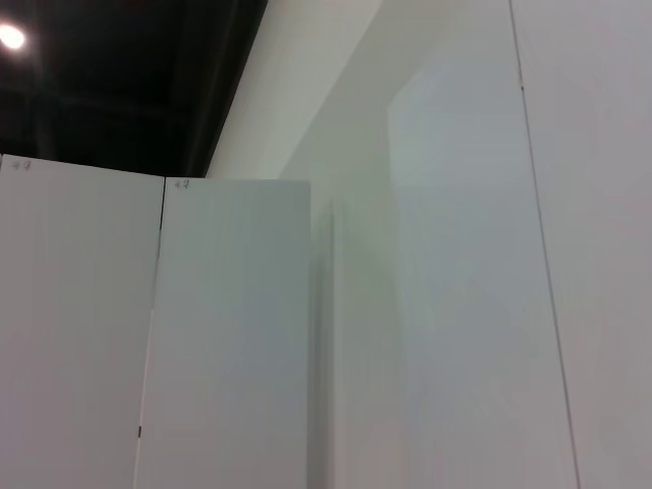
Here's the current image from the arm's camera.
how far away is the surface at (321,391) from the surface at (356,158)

46.3 cm

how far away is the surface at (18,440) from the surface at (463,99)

97.5 cm

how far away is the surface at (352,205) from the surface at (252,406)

43.7 cm

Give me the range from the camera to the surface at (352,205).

118.0 cm

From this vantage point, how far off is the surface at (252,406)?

120.1 cm

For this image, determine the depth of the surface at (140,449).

115.2 cm

